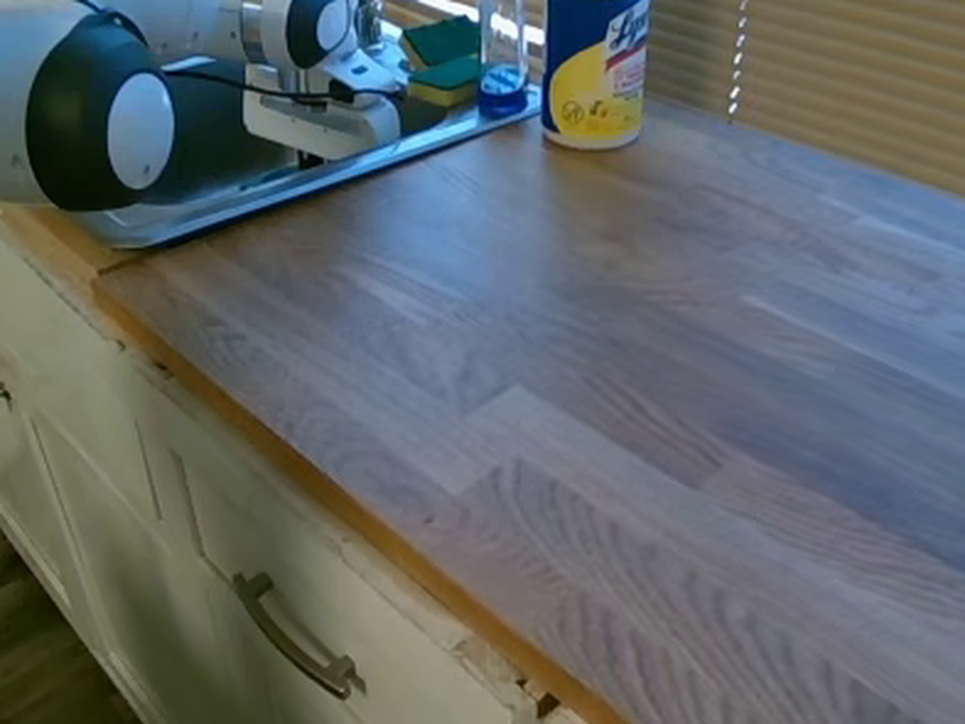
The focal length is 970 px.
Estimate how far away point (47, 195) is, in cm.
53.9
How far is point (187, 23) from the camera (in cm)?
67.6
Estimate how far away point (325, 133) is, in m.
1.05
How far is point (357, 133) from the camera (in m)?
1.03
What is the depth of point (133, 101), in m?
0.54
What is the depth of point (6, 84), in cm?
51.5
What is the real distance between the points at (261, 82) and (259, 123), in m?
0.05
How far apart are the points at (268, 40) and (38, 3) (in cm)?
33.2
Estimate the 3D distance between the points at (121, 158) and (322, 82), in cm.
47.9
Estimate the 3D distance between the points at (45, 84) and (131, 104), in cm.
4.4
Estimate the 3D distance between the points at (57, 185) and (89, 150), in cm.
2.9
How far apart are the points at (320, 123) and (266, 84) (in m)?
0.08
